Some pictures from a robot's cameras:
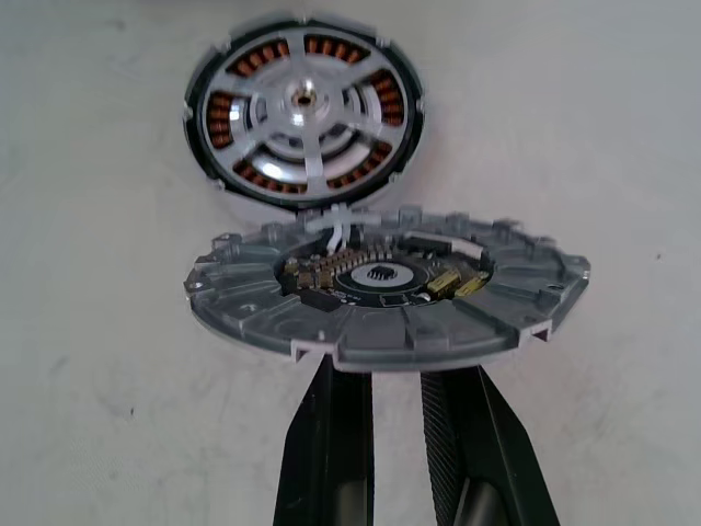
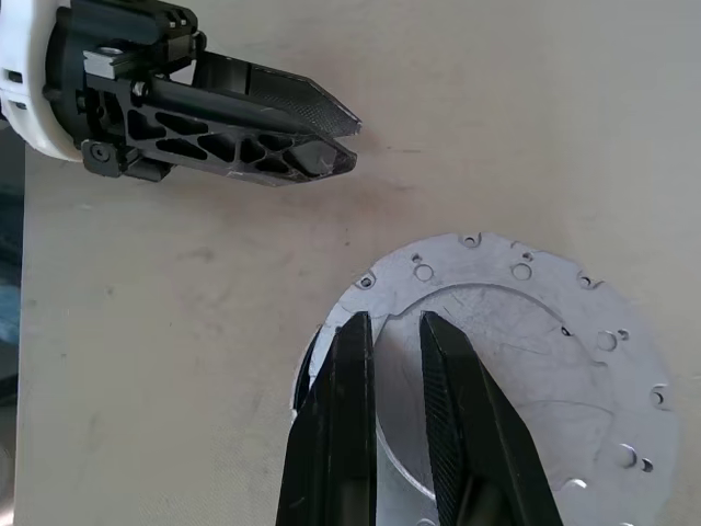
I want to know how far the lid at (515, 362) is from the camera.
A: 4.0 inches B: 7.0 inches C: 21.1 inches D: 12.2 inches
A

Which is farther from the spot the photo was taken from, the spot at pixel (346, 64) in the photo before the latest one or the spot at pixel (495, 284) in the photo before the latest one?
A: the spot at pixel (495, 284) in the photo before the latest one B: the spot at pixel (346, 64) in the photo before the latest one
B

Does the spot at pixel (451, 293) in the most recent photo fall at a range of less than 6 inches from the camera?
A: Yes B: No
A

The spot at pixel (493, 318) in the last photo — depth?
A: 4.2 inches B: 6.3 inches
A

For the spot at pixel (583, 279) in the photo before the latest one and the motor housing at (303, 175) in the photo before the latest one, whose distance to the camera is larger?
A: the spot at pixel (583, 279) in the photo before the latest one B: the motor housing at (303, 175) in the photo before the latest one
B

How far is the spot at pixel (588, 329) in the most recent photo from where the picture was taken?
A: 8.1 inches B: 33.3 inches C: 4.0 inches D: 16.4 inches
C

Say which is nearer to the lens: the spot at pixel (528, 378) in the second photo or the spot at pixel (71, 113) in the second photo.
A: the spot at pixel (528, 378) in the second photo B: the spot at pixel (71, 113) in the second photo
A

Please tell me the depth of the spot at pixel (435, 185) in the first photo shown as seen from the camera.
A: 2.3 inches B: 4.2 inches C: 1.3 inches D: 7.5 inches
D

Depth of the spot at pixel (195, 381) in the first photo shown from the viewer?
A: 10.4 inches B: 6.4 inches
B

